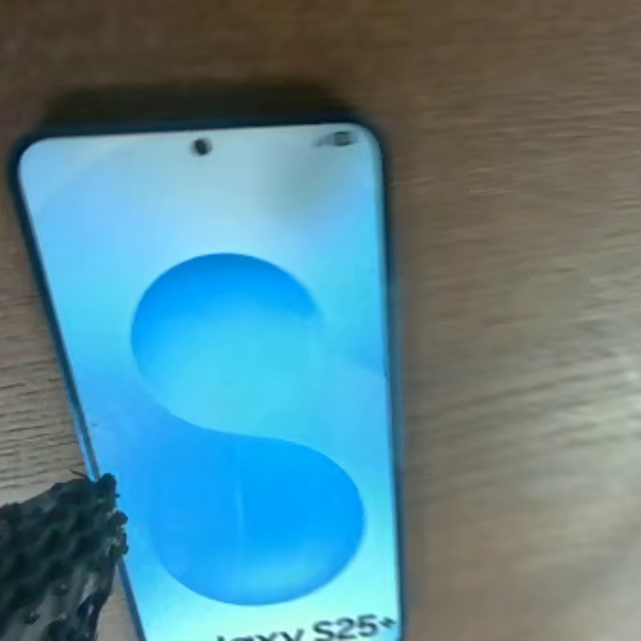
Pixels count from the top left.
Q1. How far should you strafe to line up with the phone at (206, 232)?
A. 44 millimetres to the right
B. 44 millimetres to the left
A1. B.

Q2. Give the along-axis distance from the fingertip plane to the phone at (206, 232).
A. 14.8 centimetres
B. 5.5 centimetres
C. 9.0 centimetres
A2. B.

